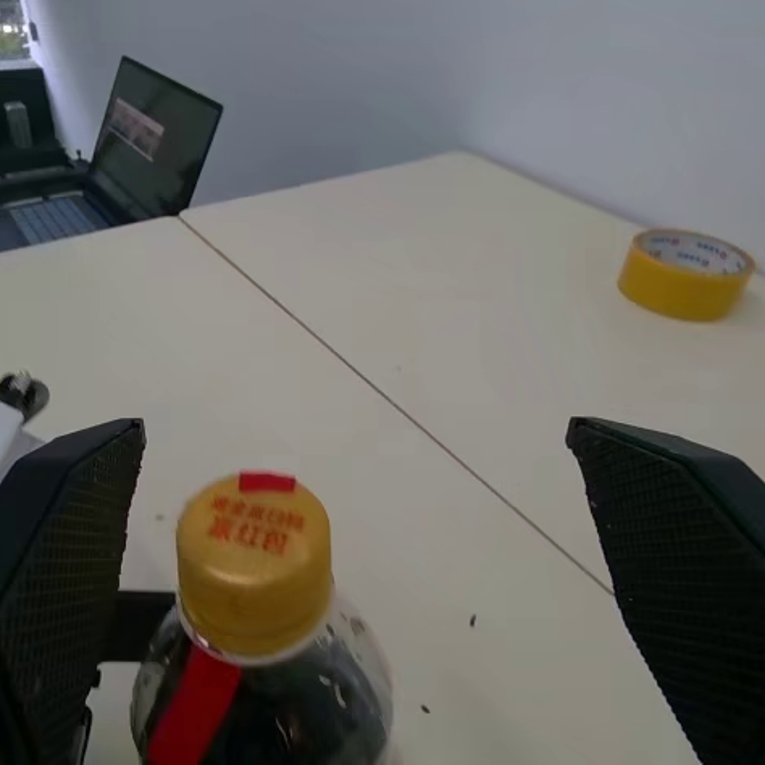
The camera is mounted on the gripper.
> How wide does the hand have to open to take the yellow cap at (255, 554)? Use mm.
26 millimetres
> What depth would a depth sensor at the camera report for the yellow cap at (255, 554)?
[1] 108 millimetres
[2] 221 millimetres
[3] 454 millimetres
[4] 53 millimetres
1
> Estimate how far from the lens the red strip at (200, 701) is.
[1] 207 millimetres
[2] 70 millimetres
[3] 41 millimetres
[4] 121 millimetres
4
